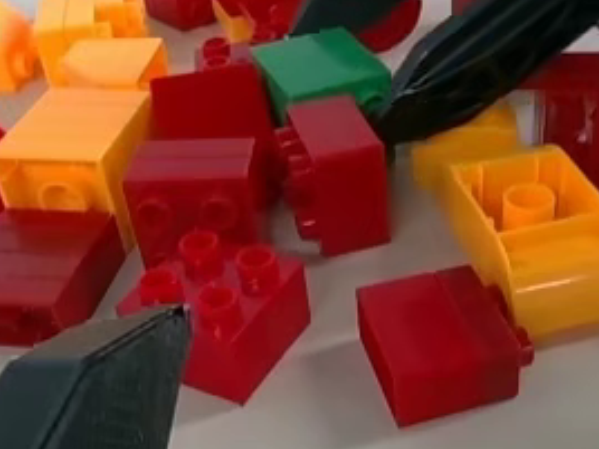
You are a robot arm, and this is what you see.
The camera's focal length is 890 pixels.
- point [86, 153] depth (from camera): 24.2 cm
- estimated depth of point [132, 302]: 21.4 cm
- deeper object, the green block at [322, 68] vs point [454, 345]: the green block at [322, 68]
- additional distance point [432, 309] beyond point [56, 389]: 12.4 cm
